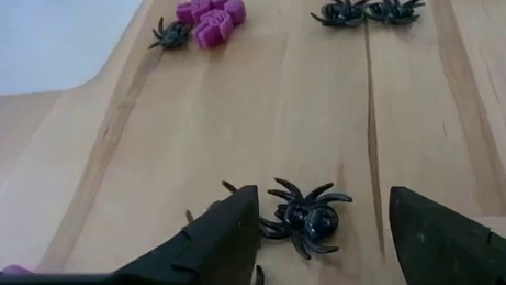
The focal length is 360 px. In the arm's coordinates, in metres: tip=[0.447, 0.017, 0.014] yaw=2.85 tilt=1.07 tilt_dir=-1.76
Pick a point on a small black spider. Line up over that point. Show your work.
Small black spider: at (306, 218)
Where the gripper would land: (331, 226)
Offset right in the picture ~ -0.008 m
Offset up in the picture ~ 0.004 m
Picture right, in the arm's axes = (cos(yaw), sin(yaw)) = (cos(2.85), sin(2.85)) = (-0.958, 0.287)
Picture up, in the arm's axes = (-sin(yaw), cos(yaw)) = (-0.287, -0.958)
Move = offset right * picture right + offset up * picture up = -0.008 * (-0.958, 0.287) + 0.004 * (-0.287, -0.958) = (0.007, -0.006) m
New position = tip + move = (0.447, 0.017) + (0.007, -0.006) = (0.454, 0.011) m
Distance to move = sqrt(0.007**2 + (-0.006)**2) = 0.009 m
Lined up before moving (within 0.02 m)? 0.009 < 0.02, so yes
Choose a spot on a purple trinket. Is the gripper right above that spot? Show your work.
Purple trinket: at (213, 19)
Where the gripper would land: (331, 226)
Offset right in the picture ~ -0.056 m
Offset up in the picture ~ 0.125 m
Picture right, in the arm's axes = (cos(yaw), sin(yaw)) = (cos(2.85), sin(2.85)) = (-0.958, 0.287)
Picture up, in the arm's axes = (-sin(yaw), cos(yaw)) = (-0.287, -0.958)
Move = offset right * picture right + offset up * picture up = -0.056 * (-0.958, 0.287) + 0.125 * (-0.287, -0.958) = (0.018, -0.136) m
New position = tip + move = (0.447, 0.017) + (0.018, -0.136) = (0.465, -0.119) m
Distance to move = sqrt(0.018**2 + (-0.136)**2) = 0.137 m
Lined up (within 0.02 m)? 0.137 >= 0.02, so no
